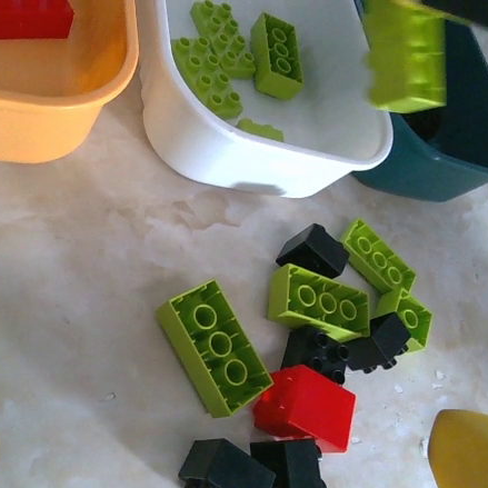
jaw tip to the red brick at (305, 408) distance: 5.5 inches
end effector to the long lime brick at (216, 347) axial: 4.7 inches
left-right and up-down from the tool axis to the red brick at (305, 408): right by 1.9 inches, down by 3.4 inches
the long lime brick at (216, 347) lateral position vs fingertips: right by 0.1 inches
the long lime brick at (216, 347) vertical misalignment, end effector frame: down by 2.5 inches
